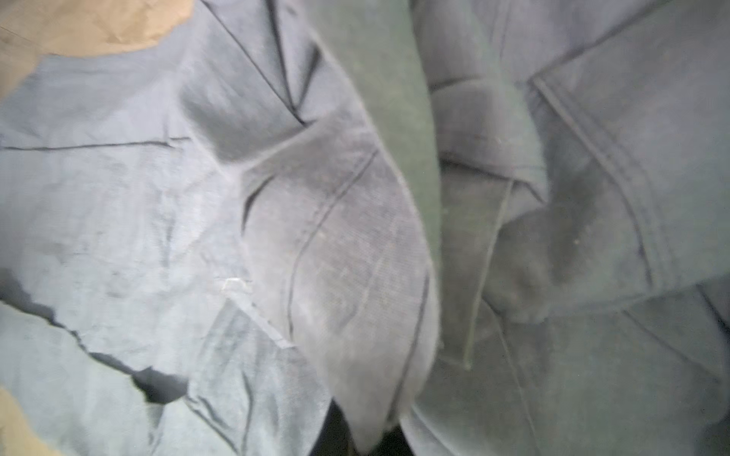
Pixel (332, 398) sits 3 in from the camera.
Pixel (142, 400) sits 7 in from the camera.
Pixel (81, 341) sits 9 in from the camera.
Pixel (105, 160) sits 9 in from the camera.
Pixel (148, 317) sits 7 in from the camera.
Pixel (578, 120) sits 4 in from the camera.
